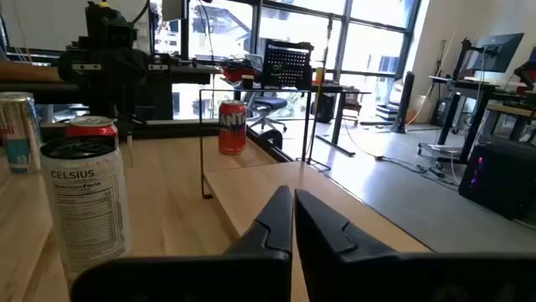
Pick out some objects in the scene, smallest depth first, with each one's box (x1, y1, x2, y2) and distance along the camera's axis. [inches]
white Celsius can: [40, 136, 131, 278]; 8.7 in
silver blue can: [0, 92, 41, 174]; 17.6 in
red soda can: [219, 101, 246, 154]; 24.7 in
black computer tower: [458, 136, 536, 219]; 88.8 in
office chair: [248, 39, 314, 131]; 96.0 in
black computer monitor: [467, 34, 524, 73]; 103.4 in
standing desk: [418, 76, 525, 164]; 106.4 in
standing desk: [304, 86, 371, 157]; 139.7 in
black computer tower: [311, 93, 336, 123]; 159.6 in

